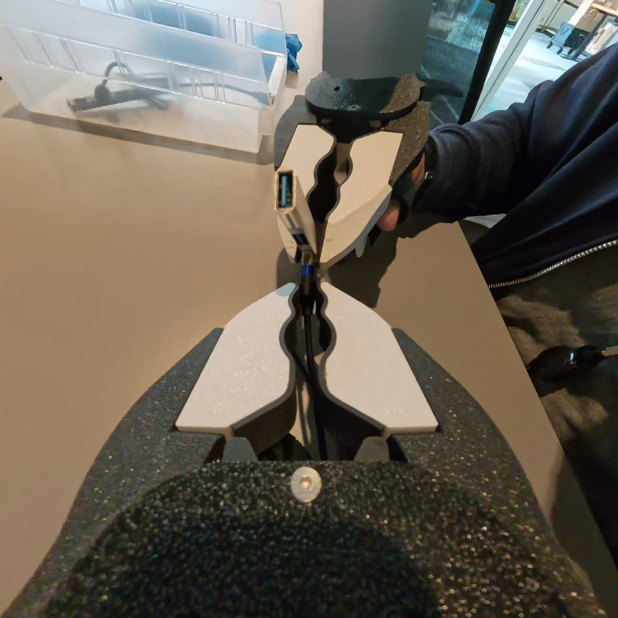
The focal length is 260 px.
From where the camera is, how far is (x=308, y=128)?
163 millimetres

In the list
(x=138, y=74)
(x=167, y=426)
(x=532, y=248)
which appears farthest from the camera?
(x=138, y=74)

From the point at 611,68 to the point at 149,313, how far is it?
452mm

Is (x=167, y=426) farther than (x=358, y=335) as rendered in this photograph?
No

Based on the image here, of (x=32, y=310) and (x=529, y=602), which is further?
(x=32, y=310)

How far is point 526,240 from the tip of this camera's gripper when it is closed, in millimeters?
237

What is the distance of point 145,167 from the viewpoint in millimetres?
282

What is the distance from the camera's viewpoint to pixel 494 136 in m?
0.309

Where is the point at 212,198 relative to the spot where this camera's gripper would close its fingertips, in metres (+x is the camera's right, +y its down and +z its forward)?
(-0.101, -0.106, 0.131)

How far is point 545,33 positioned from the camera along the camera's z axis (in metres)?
4.310

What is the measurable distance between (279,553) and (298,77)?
0.669 m

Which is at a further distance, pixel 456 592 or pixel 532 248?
pixel 532 248

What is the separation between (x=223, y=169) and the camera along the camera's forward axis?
0.304 metres

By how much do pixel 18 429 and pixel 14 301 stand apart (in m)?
0.093

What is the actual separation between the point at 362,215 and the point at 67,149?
34.2 centimetres

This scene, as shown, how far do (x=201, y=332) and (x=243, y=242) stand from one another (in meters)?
0.100

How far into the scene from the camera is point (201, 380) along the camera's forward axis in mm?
74

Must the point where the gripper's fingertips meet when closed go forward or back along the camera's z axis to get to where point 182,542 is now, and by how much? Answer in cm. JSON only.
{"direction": "back", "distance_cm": 10.1}

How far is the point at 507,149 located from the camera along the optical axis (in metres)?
0.309

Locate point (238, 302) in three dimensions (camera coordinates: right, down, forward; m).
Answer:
(-0.058, -0.006, 0.212)

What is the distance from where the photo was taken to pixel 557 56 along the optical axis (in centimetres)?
404.9

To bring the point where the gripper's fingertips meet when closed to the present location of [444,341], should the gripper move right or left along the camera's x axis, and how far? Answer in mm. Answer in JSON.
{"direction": "right", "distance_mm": 118}

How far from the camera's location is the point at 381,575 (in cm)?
3.9

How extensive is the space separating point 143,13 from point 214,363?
0.552 meters

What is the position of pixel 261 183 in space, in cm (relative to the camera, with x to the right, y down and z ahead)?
(-5.5, -14.6, 30.1)

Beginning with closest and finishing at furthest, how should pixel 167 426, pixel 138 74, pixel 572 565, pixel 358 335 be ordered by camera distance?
1. pixel 167 426
2. pixel 358 335
3. pixel 572 565
4. pixel 138 74

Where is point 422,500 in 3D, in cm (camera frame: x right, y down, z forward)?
(2.0, 3.4, 4.7)
